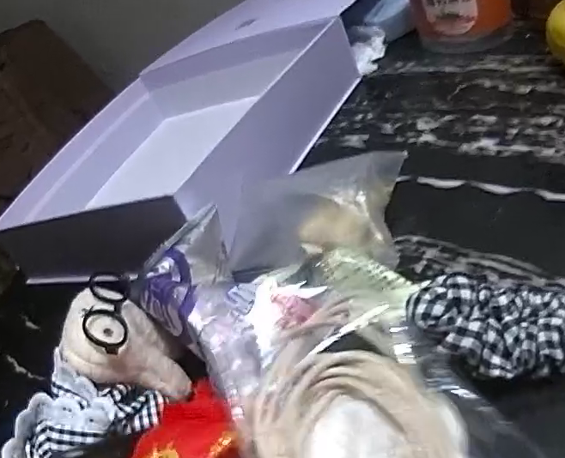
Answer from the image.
Measured from the camera, the spot at pixel 233,94 is 48 cm away.
Weighing the gingham scrunchie located at 548,327 against the spot at pixel 168,225 for camera distance, the nearer is the gingham scrunchie located at 548,327.
Measured from the camera, the spot at pixel 69,329 is 20 cm away.
The camera depth at the spot at pixel 65,174 is 44 cm.
The z-distance from the camera to the spot at pixel 487,312 is 17 cm.
